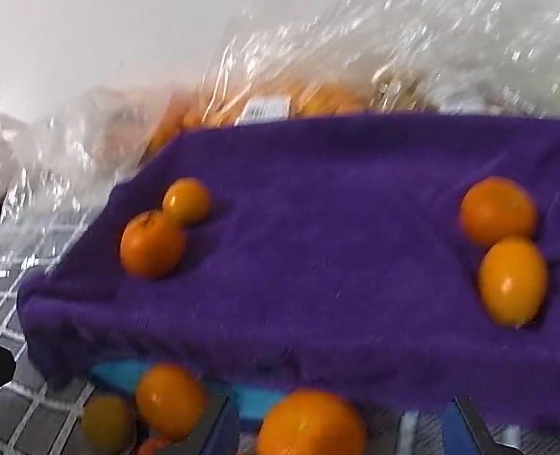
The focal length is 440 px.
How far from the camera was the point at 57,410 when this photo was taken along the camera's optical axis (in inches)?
8.31

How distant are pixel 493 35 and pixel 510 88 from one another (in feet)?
0.215

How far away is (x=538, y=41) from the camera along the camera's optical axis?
0.315 m

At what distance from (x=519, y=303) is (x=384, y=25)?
31.2cm

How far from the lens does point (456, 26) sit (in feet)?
1.121

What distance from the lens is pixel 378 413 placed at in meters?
0.166

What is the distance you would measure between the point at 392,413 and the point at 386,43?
1.109 feet

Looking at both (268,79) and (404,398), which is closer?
(404,398)

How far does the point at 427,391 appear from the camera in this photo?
152mm

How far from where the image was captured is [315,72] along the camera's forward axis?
0.410m

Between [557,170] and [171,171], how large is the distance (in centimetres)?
29.0

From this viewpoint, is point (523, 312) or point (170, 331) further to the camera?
point (170, 331)

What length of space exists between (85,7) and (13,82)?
218mm

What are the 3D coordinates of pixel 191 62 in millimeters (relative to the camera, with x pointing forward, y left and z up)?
(508, 112, 204)

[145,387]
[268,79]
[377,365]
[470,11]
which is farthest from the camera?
[268,79]

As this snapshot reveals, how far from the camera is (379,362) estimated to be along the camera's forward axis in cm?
15.4

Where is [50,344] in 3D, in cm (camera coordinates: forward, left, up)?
(22.2, 13.5, -6.1)

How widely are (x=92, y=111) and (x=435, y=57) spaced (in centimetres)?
34.5

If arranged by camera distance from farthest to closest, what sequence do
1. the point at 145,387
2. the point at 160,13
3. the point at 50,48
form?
the point at 50,48 → the point at 160,13 → the point at 145,387

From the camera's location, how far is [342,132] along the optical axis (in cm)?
32.2

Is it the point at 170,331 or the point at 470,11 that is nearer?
the point at 170,331

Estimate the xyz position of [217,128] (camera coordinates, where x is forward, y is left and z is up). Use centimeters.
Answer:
(36.7, 5.5, 8.5)

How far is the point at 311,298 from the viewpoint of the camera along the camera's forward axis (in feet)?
0.739
